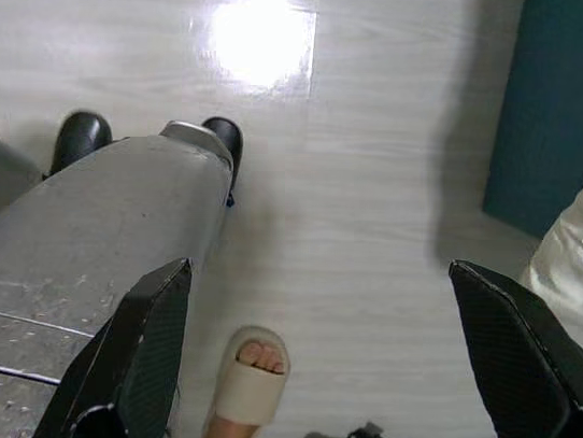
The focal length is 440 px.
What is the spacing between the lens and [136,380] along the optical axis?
0.074 metres

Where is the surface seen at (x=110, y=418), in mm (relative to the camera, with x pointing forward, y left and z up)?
(67, 28, -31)

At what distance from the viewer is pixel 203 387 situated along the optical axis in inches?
30.80

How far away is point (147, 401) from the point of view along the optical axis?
79 millimetres

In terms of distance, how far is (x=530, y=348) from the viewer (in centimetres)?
7.8

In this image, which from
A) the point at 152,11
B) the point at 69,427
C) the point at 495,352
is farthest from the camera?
the point at 152,11

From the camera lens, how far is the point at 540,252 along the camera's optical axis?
0.412 metres

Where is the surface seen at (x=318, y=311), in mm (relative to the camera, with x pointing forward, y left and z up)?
(745, -45, -157)

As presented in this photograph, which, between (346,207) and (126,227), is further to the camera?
(346,207)

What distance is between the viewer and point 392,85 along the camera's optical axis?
632 millimetres

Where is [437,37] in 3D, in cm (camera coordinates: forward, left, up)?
(61.5, -20.4, 25.5)

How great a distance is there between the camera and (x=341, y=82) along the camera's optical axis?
630 mm

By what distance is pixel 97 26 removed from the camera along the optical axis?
603mm

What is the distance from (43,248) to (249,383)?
61.3 centimetres

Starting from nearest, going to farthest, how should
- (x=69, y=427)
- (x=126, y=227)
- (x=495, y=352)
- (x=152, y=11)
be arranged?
(x=69, y=427) < (x=495, y=352) < (x=126, y=227) < (x=152, y=11)

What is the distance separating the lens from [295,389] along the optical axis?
2.582ft

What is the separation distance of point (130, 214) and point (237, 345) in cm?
59.2

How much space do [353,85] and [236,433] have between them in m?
0.576

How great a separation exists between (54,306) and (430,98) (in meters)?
0.618

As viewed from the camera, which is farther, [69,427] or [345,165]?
[345,165]

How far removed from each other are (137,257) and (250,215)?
54.2cm

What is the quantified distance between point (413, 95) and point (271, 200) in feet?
0.856
